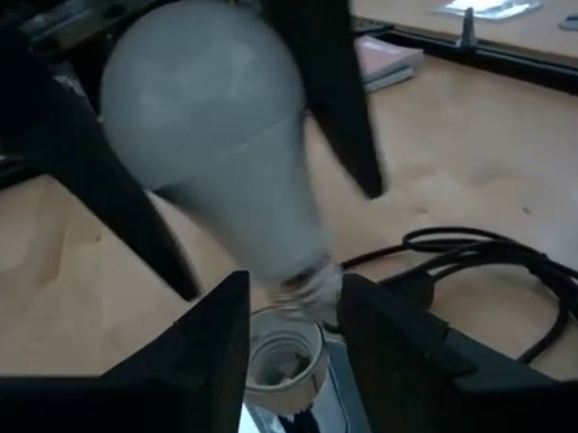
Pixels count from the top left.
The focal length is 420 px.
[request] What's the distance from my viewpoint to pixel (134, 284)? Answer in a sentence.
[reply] Pixel (134, 284) is at a depth of 34.1 centimeters.
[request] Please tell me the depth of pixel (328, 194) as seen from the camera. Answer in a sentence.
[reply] The distance between the lens and pixel (328, 194) is 38.3 centimeters.
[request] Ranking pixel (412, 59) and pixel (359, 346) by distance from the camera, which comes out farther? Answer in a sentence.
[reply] Given pixel (412, 59) and pixel (359, 346), the farther one from the lens is pixel (412, 59).
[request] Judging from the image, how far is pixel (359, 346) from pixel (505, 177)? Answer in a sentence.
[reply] Between pixel (359, 346) and pixel (505, 177), the distance is 30.5 centimeters.
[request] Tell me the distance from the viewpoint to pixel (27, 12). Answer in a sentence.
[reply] Relative to the camera, pixel (27, 12) sits at a depth of 10.1 centimeters.
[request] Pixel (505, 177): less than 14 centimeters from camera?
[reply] no
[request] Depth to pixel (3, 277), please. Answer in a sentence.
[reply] The estimated depth of pixel (3, 277) from the camera is 39.1 centimeters.
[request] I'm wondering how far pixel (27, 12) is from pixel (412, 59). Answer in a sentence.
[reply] The distance separating pixel (412, 59) and pixel (27, 12) is roughly 51.8 centimeters.
